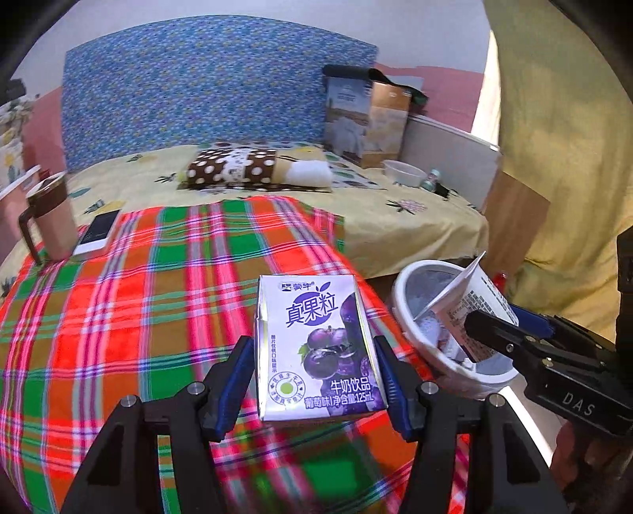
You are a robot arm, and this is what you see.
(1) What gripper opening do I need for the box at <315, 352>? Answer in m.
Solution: 0.050 m
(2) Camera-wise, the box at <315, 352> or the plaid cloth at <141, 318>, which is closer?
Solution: the box
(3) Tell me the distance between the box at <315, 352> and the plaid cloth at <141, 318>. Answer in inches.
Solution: 8.6 in
